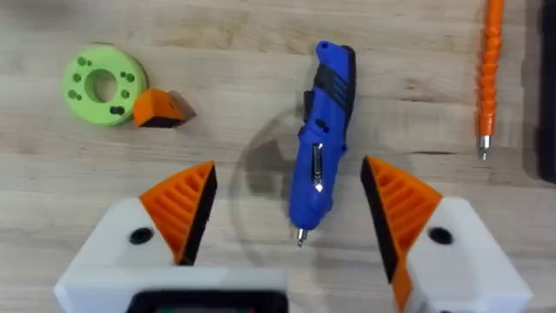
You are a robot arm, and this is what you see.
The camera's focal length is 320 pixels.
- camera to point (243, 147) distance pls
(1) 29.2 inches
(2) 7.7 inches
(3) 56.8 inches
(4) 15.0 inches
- 4
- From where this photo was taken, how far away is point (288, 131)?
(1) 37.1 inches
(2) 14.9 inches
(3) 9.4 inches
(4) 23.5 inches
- 2
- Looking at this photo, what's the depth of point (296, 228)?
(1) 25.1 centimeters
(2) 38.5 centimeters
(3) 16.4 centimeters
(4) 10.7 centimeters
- 2
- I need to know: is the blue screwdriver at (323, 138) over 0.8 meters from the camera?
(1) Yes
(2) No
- 2
